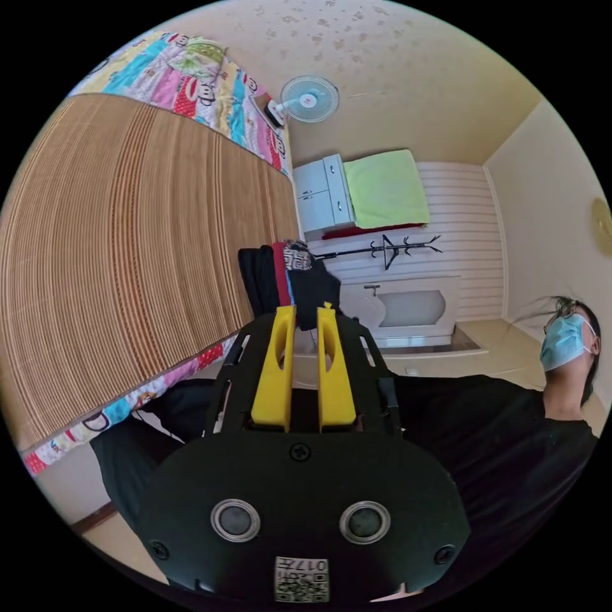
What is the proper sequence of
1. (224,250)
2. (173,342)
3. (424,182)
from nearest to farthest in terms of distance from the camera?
(173,342), (224,250), (424,182)

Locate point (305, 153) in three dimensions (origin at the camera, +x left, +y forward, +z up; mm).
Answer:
(29, 1808, 2107)

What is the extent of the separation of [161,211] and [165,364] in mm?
435

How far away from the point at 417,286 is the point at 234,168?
8.412 ft

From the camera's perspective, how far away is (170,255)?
0.410m

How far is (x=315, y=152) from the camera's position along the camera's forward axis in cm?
180.8

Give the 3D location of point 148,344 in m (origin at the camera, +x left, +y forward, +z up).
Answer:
(0.407, 0.346, -0.080)

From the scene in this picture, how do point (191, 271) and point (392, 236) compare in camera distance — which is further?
point (392, 236)

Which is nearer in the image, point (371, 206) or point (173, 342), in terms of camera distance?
point (173, 342)

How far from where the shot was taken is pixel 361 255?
2.525 m

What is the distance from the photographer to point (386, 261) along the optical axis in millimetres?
2428

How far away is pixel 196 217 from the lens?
0.481 meters

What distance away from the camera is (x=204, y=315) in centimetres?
53.0

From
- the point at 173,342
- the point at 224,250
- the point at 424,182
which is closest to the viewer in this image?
the point at 173,342

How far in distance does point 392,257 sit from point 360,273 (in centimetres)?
54.1

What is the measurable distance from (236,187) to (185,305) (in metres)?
0.570

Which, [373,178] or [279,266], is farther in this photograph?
[373,178]

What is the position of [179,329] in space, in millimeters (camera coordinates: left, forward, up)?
(371, 439, -46)

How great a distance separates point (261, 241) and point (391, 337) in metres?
2.568

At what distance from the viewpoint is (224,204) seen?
59.3 centimetres

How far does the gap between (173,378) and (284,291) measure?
1.619ft

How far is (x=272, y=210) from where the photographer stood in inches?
35.81

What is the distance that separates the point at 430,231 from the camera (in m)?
2.083
